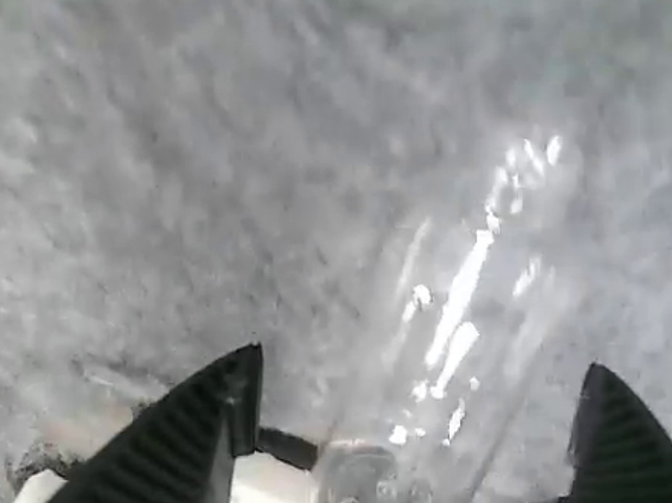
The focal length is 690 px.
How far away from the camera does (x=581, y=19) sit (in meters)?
0.136

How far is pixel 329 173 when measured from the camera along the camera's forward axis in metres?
0.157

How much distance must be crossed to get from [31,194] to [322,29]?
8.3 centimetres

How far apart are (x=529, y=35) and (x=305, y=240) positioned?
0.221 feet

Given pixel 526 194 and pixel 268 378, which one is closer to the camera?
pixel 526 194

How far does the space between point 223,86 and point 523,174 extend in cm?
6.9

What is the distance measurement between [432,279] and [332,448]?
0.063 meters

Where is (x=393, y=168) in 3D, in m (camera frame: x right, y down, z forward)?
(0.013, -0.019, 0.155)

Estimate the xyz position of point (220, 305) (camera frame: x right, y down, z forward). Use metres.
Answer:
(-0.030, 0.014, 0.179)

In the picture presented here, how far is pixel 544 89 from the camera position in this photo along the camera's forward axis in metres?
0.143

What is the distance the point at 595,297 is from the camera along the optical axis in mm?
166

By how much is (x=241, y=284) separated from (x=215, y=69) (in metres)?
0.055

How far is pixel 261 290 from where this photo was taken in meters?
0.175

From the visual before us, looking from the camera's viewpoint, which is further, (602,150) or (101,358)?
(101,358)

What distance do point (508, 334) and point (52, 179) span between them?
0.117 m

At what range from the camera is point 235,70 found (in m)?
0.148

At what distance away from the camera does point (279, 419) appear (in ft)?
0.647

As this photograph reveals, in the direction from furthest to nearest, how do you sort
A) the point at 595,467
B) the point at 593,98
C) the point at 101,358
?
the point at 101,358 → the point at 593,98 → the point at 595,467

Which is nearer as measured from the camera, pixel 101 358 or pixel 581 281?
pixel 581 281

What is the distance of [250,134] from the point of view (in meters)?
0.155

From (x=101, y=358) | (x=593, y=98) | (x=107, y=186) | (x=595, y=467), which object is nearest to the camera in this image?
(x=595, y=467)

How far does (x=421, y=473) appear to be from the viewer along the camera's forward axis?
0.196 meters

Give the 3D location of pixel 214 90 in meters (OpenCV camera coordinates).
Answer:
(-0.027, -0.035, 0.150)
